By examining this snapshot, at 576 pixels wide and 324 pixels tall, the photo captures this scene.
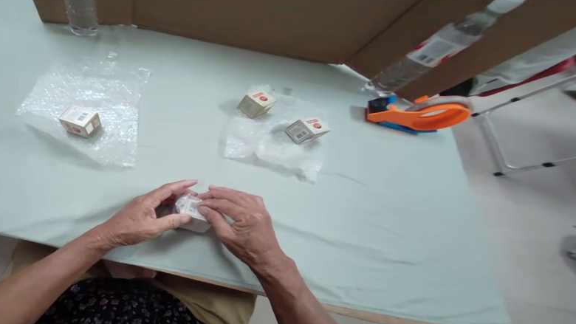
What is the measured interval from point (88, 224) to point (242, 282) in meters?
0.246

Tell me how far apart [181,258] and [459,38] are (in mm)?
695

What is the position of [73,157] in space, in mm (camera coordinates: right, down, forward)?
(-307, -19, 269)

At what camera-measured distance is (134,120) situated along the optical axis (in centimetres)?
36.6

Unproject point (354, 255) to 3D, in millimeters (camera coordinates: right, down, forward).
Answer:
(97, 198, 460)

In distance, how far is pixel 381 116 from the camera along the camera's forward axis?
685 millimetres

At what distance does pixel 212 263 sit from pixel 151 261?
0.088 metres

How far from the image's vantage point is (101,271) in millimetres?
337

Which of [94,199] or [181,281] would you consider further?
[181,281]

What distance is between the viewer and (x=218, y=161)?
420mm

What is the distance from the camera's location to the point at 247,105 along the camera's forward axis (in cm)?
50.2

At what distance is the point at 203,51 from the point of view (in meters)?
0.573

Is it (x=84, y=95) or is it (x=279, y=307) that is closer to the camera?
(x=279, y=307)

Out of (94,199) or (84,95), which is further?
(84,95)

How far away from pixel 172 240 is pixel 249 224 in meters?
0.125

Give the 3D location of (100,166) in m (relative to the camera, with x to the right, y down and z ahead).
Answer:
(-0.268, 0.003, 0.288)

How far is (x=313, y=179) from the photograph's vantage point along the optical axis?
49.7 cm

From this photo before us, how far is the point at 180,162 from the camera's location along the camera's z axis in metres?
0.377

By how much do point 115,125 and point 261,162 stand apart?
0.281 meters

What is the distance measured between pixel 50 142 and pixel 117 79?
0.228 meters

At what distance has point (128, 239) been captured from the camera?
8.61 inches
